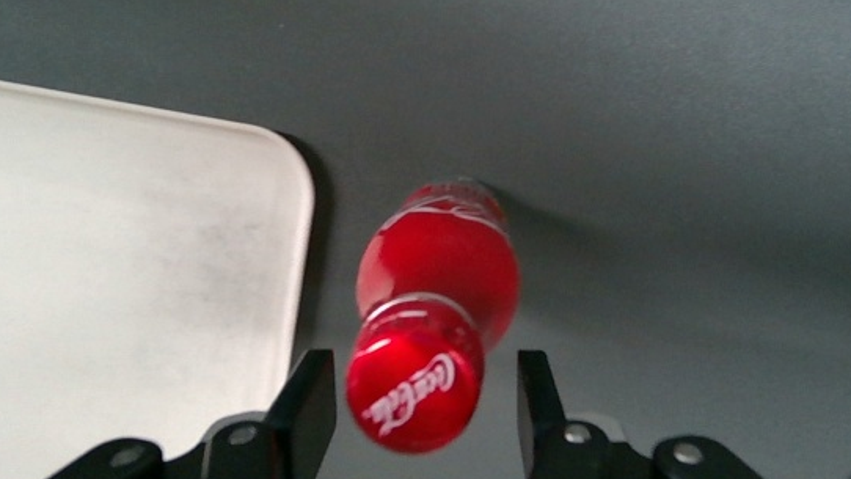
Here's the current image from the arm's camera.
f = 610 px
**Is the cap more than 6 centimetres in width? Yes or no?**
no

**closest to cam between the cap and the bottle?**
the cap

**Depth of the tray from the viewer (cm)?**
approximately 29.3 centimetres

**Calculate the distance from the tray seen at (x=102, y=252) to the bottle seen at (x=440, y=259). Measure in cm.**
approximately 22.1 centimetres

